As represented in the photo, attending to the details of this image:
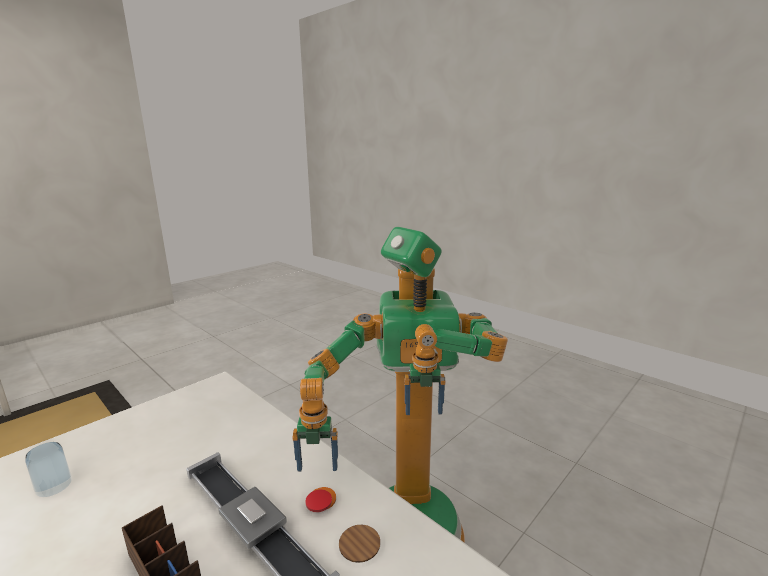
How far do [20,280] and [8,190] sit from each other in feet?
2.504

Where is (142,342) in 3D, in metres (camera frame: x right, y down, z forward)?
(-2.127, 0.480, 3.758)

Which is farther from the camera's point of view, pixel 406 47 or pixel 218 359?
pixel 406 47

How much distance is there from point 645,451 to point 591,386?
2.231ft

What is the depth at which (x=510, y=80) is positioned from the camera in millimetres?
3945

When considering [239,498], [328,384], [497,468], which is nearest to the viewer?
[239,498]

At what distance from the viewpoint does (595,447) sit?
2.417 meters

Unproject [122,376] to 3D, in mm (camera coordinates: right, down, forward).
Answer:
(-1961, 664, 3200)

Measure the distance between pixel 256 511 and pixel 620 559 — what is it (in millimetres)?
1580

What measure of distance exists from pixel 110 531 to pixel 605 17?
4.270m

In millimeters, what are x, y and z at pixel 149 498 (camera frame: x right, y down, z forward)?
(-638, 573, 1161)

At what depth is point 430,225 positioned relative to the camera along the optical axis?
16.349 feet

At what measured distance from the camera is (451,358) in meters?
1.388

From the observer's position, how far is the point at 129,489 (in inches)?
46.92

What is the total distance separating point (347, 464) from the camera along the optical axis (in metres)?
1.280

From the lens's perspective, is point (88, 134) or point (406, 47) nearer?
point (88, 134)

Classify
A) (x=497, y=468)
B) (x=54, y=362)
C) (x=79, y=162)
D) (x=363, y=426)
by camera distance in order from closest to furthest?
(x=497, y=468)
(x=363, y=426)
(x=54, y=362)
(x=79, y=162)

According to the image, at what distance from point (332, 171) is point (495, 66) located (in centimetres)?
267.0

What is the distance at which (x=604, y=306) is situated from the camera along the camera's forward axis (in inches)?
150.74

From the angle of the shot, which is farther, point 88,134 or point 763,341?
point 88,134

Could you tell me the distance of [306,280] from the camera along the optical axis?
17.961 ft

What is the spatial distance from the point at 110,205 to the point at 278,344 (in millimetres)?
2149

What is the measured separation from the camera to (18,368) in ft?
10.912
